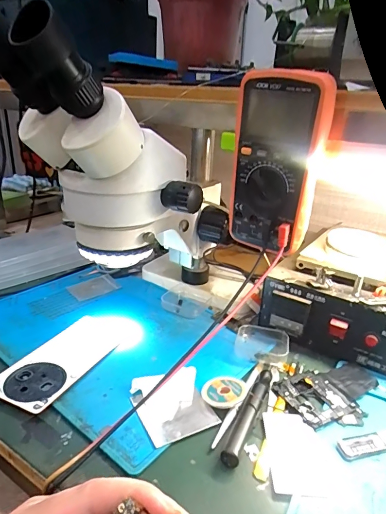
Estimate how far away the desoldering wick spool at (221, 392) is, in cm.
38.5
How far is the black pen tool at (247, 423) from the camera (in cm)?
36.2
